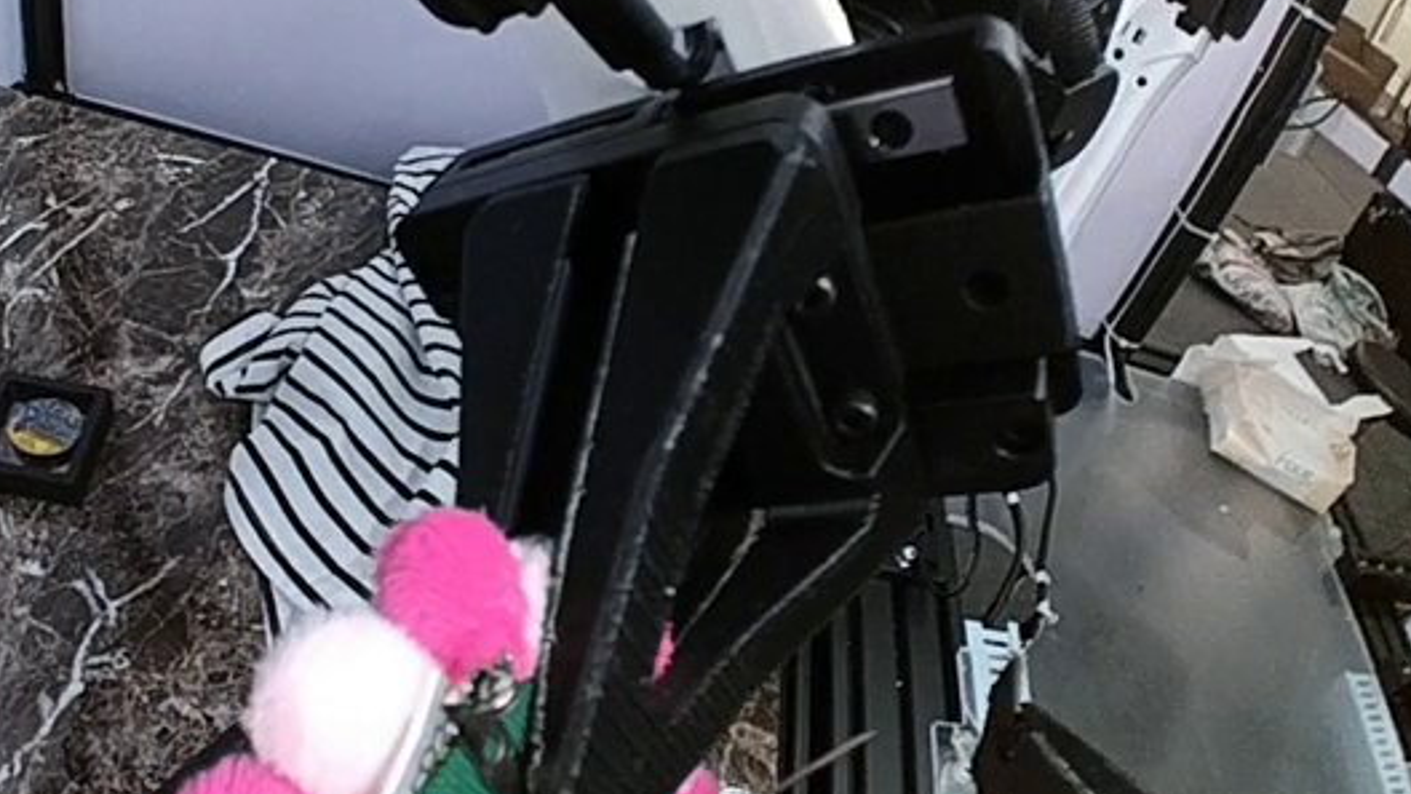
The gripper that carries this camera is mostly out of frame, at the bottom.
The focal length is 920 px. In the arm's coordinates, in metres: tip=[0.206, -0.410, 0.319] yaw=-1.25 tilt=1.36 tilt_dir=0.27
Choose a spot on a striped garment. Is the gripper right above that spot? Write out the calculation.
Striped garment: pixel (354, 378)
Going straight down, the gripper lands at: (624, 779)
Error right in the picture: about -0.089 m
Error up in the picture: about 0.314 m
Picture right, in the arm's axes = (cos(yaw), sin(yaw)) = (cos(-1.25), sin(-1.25)) = (0.315, -0.949)
Picture up, in the arm's axes = (-sin(yaw), cos(yaw)) = (0.949, 0.315)
Move = error right * picture right + error up * picture up = -0.089 * (0.315, -0.949) + 0.314 * (0.949, 0.315) = (0.270, 0.183) m
Target = tip + move = (0.206, -0.410) + (0.270, 0.183) = (0.476, -0.227) m
Length of the move = sqrt(0.270^2 + 0.183^2) = 0.326 m
Lined up (within 0.02 m)? 0.326 >= 0.02, so no
